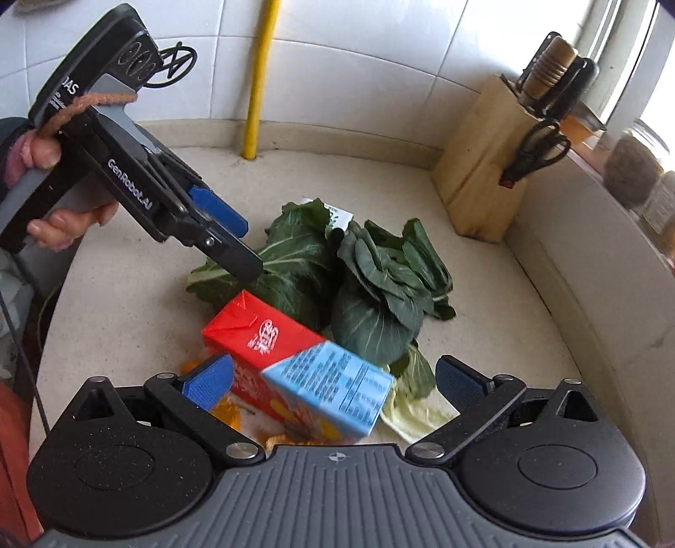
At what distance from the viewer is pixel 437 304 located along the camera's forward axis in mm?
322

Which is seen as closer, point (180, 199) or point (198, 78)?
point (180, 199)

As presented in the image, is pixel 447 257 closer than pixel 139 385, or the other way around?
pixel 139 385

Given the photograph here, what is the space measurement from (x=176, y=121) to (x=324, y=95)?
22.1 cm

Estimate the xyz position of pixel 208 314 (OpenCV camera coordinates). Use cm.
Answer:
(-11.5, 2.3, 25.8)

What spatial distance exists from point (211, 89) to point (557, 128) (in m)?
0.458

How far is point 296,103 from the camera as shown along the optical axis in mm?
410

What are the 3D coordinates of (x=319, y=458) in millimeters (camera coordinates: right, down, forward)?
(-4, 33, 56)

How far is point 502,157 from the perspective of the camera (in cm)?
34.5

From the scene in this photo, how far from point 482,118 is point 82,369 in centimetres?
54.9

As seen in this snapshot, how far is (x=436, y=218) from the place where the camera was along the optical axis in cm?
44.1

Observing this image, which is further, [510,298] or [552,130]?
[510,298]

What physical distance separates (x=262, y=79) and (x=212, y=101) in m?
0.083

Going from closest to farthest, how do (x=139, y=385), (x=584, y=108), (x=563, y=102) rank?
(x=139, y=385)
(x=563, y=102)
(x=584, y=108)

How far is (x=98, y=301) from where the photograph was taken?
229mm

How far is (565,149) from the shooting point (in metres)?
0.301

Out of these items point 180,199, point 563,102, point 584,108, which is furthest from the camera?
point 584,108

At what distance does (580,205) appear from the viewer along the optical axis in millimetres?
339

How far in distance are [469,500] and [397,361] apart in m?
0.178

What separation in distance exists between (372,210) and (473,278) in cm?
15.8

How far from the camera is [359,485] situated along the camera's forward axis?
0.048 m

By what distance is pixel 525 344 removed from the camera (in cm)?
33.8

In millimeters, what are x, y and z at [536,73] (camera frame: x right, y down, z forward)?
(230, -254, 255)
